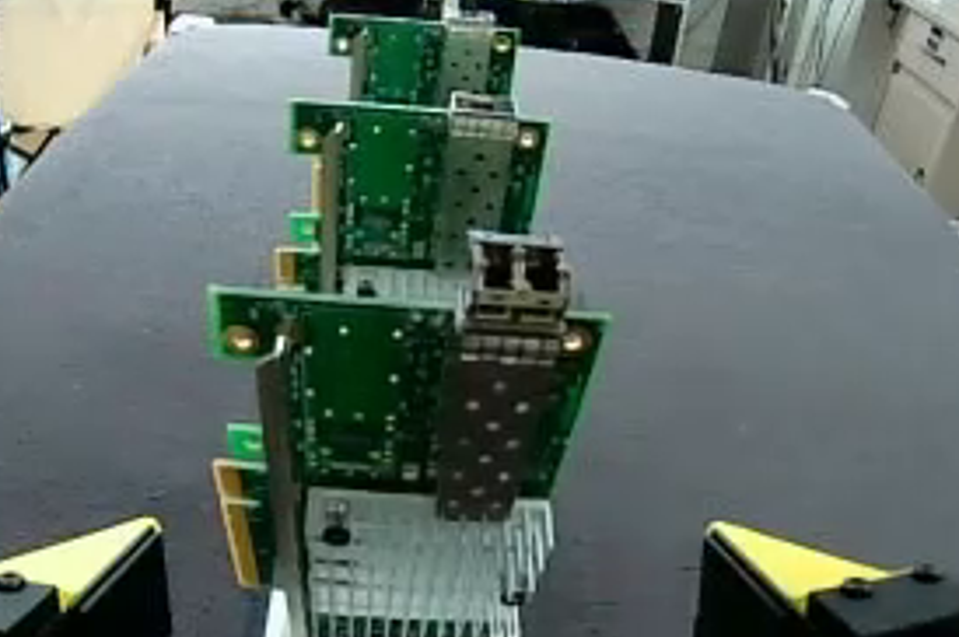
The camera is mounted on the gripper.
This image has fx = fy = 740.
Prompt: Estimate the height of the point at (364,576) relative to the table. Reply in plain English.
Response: It's 0.079m up.

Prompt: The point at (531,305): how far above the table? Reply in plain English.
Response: Its height is 0.158m.

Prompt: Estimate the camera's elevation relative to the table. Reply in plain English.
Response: The camera is at 0.222m.

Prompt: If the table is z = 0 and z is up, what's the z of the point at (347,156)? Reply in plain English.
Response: It's 0.136m up.

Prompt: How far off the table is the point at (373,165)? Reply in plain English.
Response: It's 0.134m up.

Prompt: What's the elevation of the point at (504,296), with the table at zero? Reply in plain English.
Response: It's 0.160m up.

